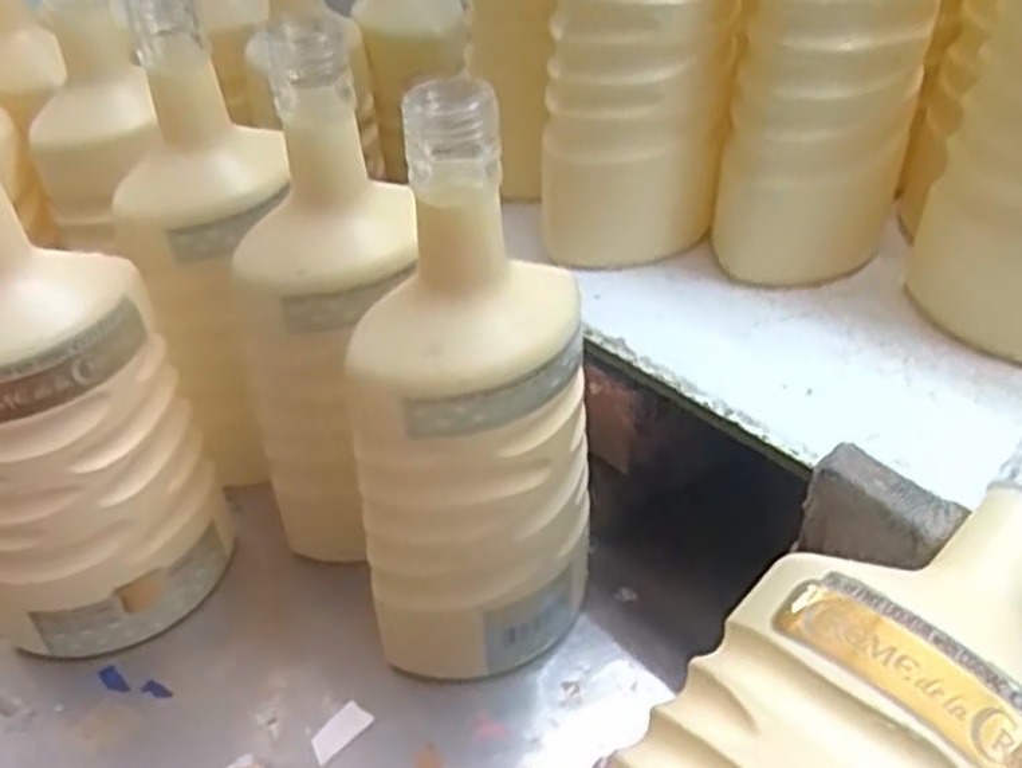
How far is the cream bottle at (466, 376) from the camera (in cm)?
36.6
